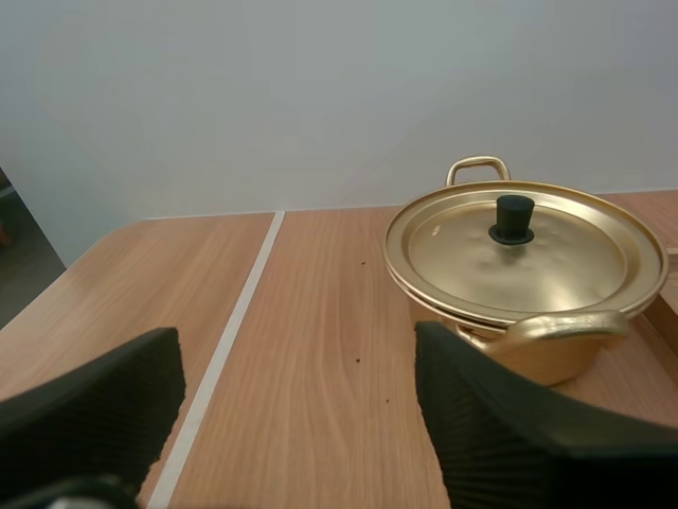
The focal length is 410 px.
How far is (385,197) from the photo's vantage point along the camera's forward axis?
0.486 meters

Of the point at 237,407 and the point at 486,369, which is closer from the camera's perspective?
the point at 486,369

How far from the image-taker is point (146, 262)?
44.2 centimetres

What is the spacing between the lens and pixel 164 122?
0.454 meters

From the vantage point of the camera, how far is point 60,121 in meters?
0.461

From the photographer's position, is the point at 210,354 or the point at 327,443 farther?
the point at 210,354

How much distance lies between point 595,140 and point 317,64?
0.983 ft

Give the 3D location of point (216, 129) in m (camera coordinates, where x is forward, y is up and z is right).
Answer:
(0.454, 0.137, -0.144)

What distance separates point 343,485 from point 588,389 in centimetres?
16.1

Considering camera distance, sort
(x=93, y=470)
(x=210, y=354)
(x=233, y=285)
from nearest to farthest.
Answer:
1. (x=93, y=470)
2. (x=210, y=354)
3. (x=233, y=285)

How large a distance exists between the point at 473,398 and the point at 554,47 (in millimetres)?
415

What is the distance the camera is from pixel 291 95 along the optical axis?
427 mm

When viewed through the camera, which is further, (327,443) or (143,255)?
(143,255)

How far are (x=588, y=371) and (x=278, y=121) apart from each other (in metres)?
0.365

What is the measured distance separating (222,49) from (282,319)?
0.900 ft

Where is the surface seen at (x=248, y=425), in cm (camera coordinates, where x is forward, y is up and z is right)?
(25.8, -10.9, -6.2)

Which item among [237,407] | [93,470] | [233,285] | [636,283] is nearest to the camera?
[93,470]

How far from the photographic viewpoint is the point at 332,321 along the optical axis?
333 mm

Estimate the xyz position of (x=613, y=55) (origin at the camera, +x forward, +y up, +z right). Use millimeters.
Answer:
(384, 186, 251)

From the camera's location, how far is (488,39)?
1.261 feet

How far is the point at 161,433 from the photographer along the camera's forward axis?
106mm

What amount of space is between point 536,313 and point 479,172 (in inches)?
10.98

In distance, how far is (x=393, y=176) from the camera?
1.542ft
